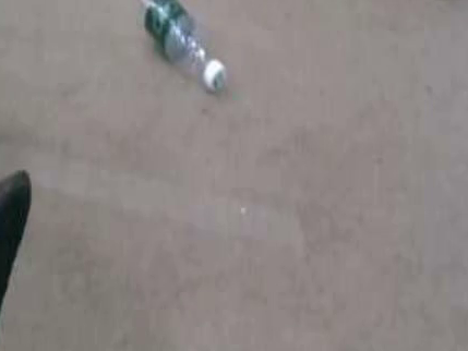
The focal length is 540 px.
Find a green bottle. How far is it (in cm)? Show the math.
Location: (180, 36)
Edges: (162, 55), (196, 32)
Size in the image = sqrt((196 - 162)**2 + (55 - 32)**2) = 41 px
True size ~ 5.8 cm
Depth = focal length * true size / size in the image = 540 * 5.8 / 41 = 76.4 cm
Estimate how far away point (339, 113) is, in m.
0.765
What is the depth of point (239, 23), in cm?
92.9
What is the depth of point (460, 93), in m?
0.860
